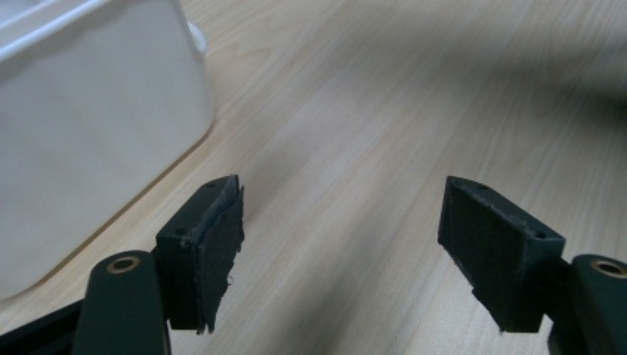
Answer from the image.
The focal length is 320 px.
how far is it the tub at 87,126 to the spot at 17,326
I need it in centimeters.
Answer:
9.0 centimeters or so.
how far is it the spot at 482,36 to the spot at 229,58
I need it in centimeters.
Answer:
18.2 centimeters or so.
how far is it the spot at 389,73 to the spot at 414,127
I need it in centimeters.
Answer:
4.6 centimeters or so.
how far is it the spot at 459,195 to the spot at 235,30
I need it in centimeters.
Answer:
19.9 centimeters or so.
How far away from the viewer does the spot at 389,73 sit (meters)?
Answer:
Close to 0.209 meters.
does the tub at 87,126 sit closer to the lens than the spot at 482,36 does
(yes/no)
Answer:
yes
